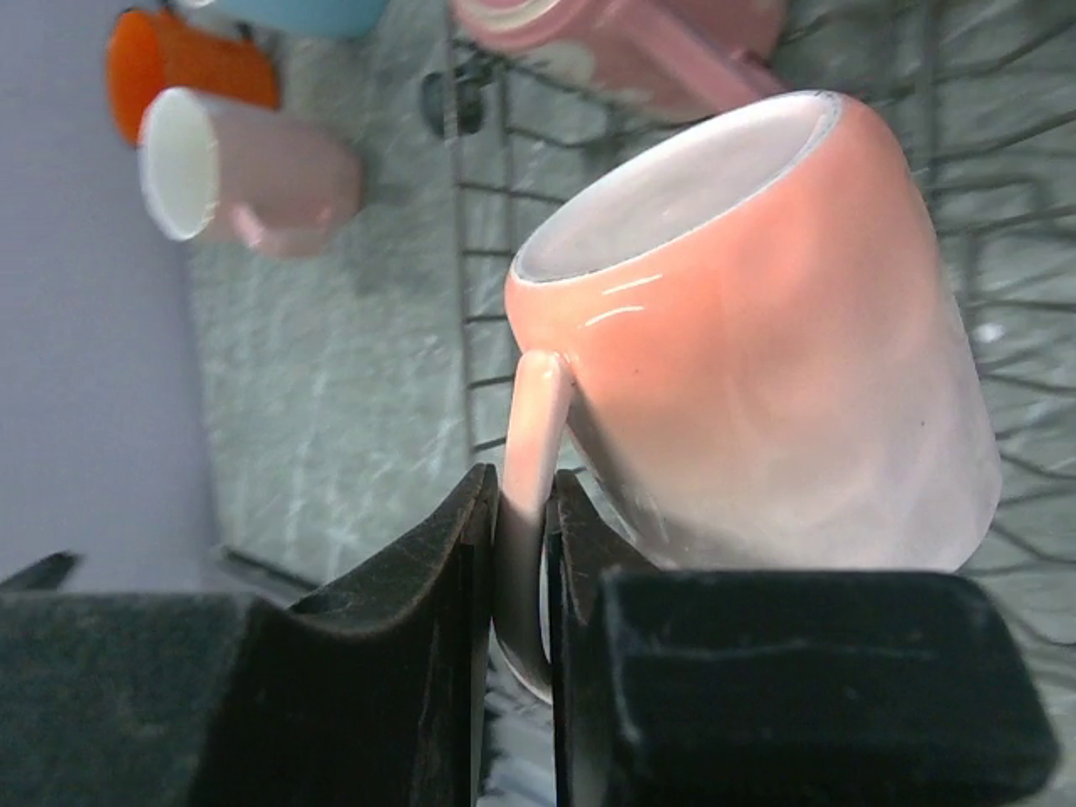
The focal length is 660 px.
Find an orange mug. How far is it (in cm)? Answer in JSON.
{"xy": [137, 54], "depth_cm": 46.5}
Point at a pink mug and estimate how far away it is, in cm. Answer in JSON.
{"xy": [247, 175], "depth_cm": 37.1}
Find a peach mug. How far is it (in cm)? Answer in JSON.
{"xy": [733, 315], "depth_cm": 11.5}
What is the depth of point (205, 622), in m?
0.032
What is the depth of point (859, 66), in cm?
26.9
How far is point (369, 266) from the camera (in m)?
0.462
